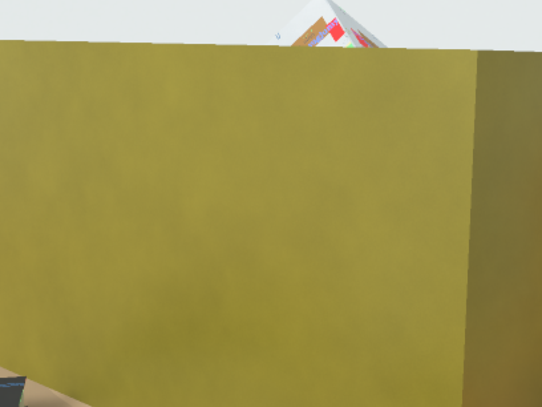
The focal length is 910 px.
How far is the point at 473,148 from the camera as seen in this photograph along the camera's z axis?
35.5cm

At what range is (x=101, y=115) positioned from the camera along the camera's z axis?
0.529m

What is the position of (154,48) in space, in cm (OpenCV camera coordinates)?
(-6.0, -8.1, 48.9)

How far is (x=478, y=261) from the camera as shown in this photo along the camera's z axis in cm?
36.8

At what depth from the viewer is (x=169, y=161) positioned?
0.491 metres

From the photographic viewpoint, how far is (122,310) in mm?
538

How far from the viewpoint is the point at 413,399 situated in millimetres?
391

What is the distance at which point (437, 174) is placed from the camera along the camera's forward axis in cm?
36.8

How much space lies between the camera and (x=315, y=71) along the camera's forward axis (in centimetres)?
41.0

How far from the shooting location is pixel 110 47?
1.691 ft
